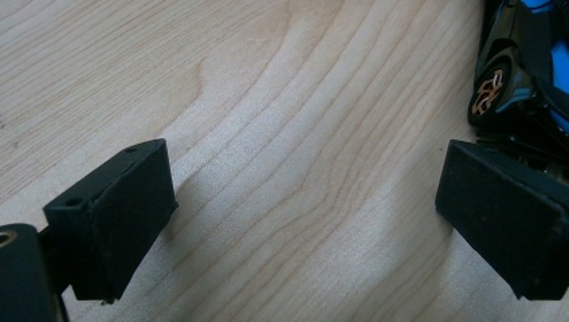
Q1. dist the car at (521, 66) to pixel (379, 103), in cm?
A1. 4.4

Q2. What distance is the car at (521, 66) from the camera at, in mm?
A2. 87

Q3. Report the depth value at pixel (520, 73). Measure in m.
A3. 0.086

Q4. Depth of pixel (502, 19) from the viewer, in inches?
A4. 4.3

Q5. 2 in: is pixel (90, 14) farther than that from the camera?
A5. yes

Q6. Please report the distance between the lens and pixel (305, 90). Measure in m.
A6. 0.115

